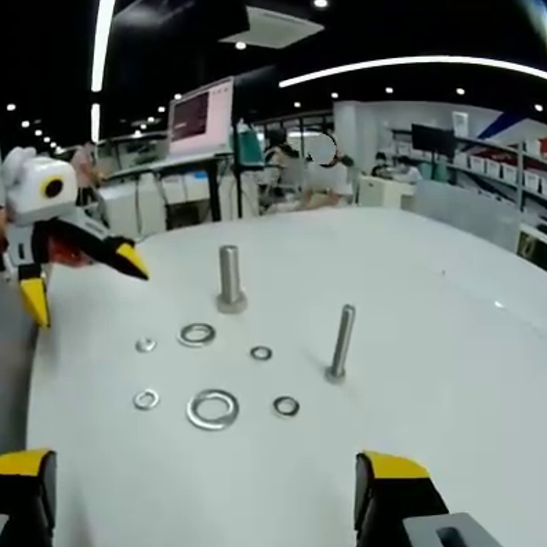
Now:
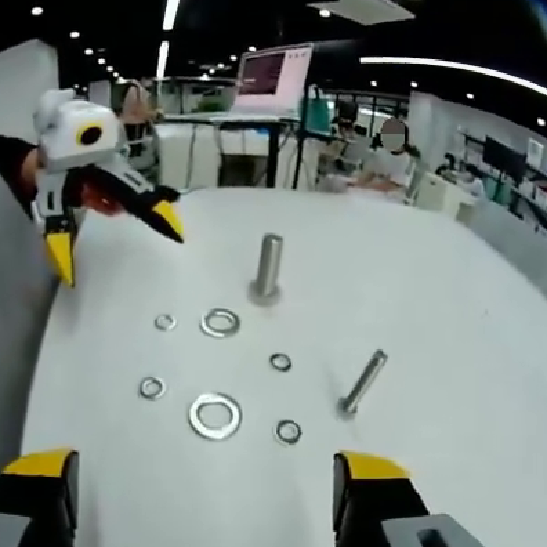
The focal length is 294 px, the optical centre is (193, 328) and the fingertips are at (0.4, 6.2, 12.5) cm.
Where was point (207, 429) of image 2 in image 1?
[206, 422]
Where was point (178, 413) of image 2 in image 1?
[176, 415]
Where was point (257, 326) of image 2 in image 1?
[231, 330]
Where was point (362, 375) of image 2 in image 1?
[339, 335]
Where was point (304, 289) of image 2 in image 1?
[268, 292]
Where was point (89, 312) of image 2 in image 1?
[69, 353]
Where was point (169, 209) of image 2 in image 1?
[130, 250]
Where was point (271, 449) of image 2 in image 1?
[272, 425]
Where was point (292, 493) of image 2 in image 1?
[305, 459]
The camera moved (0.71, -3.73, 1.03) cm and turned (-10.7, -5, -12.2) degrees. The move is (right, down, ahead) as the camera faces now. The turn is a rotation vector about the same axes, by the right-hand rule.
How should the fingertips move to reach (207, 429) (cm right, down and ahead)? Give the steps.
Match in image 1: (206, 422)
Lens distortion: small
Without the rotation = (206, 422) rotated by (10.7, 5, 12.2) degrees = (217, 368)
Parallax in y = 368 - 429 = -61 px
Pixels from centre = 368 - 328 = 40 px
Depth = (focal length * move down - pixels from centre * move ahead) / parallax = (294 * (-3.73) - 40 * 1.03) / (-61) = (-1096.62 - 41.2) / (-61) = -1137.82 / (-61) = 18.7 cm
Right of the camera: about 0.9 cm
Down from the camera: about 6.7 cm
From the fingertips = (right, down, depth) - fingertips = (0.9, 6.7, 18.7) - (0.4, 6.2, 12.5) = (0.5, 0.5, 6.2) cm
Between the fingers? no
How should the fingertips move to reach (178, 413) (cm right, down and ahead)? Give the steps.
Match in image 1: (176, 415)
Lens distortion: small
Without the rotation = (176, 415) rotated by (10.7, 5, 12.2) degrees = (190, 355)
Parallax in y = 355 - 413 = -58 px
Pixels from centre = 355 - 328 = 27 px
Depth = (focal length * move down - pixels from centre * move ahead) / parallax = (294 * (-3.73) - 27 * 1.03) / (-58) = (-1096.62 - 27.81) / (-58) = -1124.43 / (-58) = 19.4 cm
Right of the camera: about -1.0 cm
Down from the camera: about 5.8 cm
From the fingertips = (right, down, depth) - fingertips = (-1.0, 5.8, 19.4) - (0.4, 6.2, 12.5) = (-1.4, -0.4, 6.9) cm
Between the fingers? no
